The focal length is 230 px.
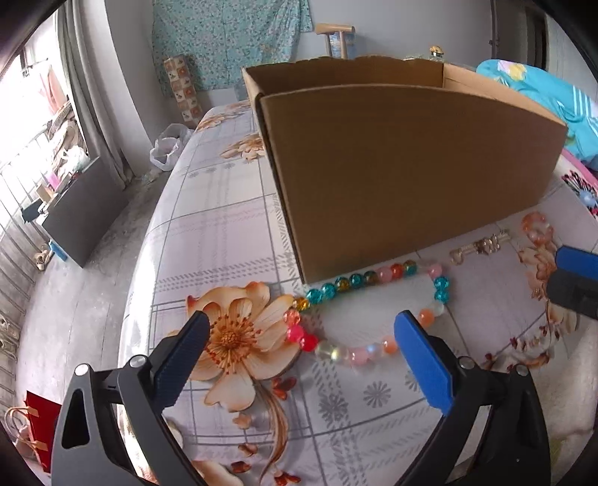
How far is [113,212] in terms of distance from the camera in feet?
3.665

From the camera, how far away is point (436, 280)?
13.3cm

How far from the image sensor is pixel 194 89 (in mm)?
1401

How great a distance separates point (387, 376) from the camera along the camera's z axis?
0.353 feet

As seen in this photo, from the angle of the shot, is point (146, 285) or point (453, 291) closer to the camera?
point (453, 291)

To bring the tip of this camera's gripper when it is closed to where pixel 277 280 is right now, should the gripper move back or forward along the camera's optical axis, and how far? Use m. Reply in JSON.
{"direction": "forward", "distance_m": 0.026}

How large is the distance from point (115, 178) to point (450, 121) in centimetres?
185.8

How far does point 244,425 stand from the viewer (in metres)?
0.098

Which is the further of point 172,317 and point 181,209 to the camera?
point 181,209

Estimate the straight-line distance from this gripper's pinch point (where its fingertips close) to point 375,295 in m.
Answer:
0.050

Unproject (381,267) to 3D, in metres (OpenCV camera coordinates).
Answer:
(0.056, 0.010, 0.151)

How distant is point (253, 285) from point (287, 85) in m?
0.238

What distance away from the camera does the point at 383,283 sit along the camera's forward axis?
0.471 feet

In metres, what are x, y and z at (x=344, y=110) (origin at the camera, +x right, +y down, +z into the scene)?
(0.016, -0.050, 0.069)

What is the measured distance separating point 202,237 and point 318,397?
15.9 centimetres

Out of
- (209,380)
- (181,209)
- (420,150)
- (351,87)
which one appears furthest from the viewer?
(181,209)

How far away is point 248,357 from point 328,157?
11.5 centimetres

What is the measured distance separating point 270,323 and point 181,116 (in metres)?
2.121

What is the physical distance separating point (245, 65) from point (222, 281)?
6.814ft

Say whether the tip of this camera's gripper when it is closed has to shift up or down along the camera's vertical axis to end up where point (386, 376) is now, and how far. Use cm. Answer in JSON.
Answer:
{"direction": "down", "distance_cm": 3.4}

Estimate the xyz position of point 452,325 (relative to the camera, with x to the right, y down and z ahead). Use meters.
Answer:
(0.097, 0.046, 0.117)

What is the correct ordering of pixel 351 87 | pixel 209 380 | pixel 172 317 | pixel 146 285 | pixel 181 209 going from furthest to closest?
pixel 181 209 → pixel 146 285 → pixel 172 317 → pixel 209 380 → pixel 351 87

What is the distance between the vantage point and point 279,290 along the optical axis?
0.152 m

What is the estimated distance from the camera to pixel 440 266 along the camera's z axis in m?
0.138

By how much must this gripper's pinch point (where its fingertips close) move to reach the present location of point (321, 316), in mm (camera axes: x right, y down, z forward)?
(13, 4, 6)

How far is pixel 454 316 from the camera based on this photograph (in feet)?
0.394

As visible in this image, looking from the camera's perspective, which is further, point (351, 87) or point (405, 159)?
point (405, 159)
